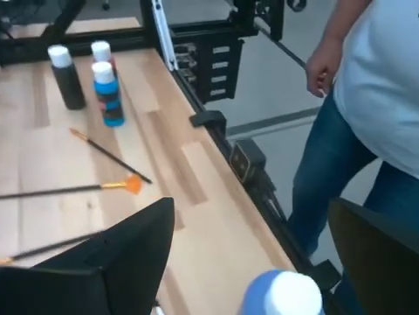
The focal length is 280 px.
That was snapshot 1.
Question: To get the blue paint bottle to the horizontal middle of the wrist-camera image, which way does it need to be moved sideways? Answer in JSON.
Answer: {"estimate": "right"}

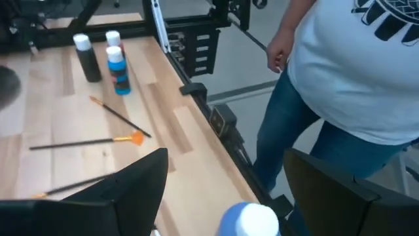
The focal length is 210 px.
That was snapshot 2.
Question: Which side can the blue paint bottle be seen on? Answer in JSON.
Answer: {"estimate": "left"}

